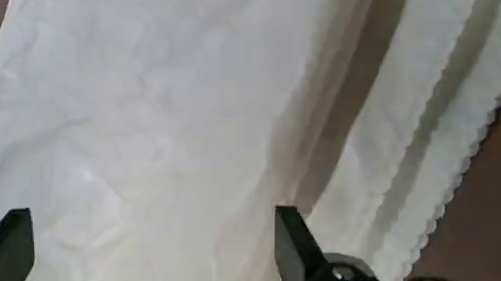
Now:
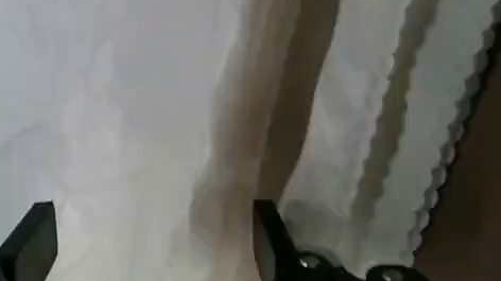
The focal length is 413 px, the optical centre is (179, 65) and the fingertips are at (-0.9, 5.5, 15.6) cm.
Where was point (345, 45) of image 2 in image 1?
[381, 101]
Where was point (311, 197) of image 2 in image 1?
[335, 215]
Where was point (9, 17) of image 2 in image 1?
[69, 18]
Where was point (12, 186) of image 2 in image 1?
[50, 169]
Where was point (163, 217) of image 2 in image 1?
[204, 216]
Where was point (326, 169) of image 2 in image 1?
[350, 195]
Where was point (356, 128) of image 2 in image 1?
[380, 168]
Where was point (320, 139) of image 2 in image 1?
[347, 173]
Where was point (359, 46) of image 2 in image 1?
[392, 106]
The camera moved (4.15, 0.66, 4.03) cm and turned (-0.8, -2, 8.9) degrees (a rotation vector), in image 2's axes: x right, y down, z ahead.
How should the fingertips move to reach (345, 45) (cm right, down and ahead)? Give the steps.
Match in image 1: (381, 101)
Lens distortion: small
Corrected for the turn = (381, 101) rotated by (0.8, 2, -8.9) degrees = (402, 62)
Disparity in x = 402 − 345 = 57 px
Pixels from centre = 402 − 179 = 223 px
Depth = (focal length × move right − pixels from centre × move ahead) / disparity = (413 × 4.15 − 223 × 4.03) / 57 = (1713.95 − 898.69) / 57 = 815.26 / 57 = 14.3 cm
Right of the camera = (x − centre x) × depth / focal length = (345 − 179) × 14.3 / 413 = 5.7 cm
Down from the camera = (y − centre y) × depth / focal length = (45 − 65) × 14.3 / 413 = -0.7 cm
Offset = (right, down, depth) − fingertips = (5.7, -0.7, 14.3) − (-0.9, 5.5, 15.6) = (6.6, -6.2, -1.3) cm
Would closing now pinch that exact spot? no
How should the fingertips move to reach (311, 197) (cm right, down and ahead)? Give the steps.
Match in image 1: (335, 215)
Lens distortion: small
Corrected for the turn = (335, 215) rotated by (0.8, 2, -8.9) degrees = (372, 183)
Disparity in x = 372 − 311 = 61 px
Pixels from centre = 372 − 179 = 193 px
Depth = (focal length × move right − pixels from centre × move ahead) / disparity = (413 × 4.15 − 193 × 4.03) / 61 = (1713.95 − 777.79) / 61 = 936.16 / 61 = 15.3 cm
Right of the camera = (x − centre x) × depth / focal length = (311 − 179) × 15.3 / 413 = 4.9 cm
Down from the camera = (y − centre y) × depth / focal length = (197 − 65) × 15.3 / 413 = 4.9 cm
Offset = (right, down, depth) − fingertips = (4.9, 4.9, 15.3) − (-0.9, 5.5, 15.6) = (5.8, -0.6, -0.3) cm
Would closing now pinch that exact spot? no
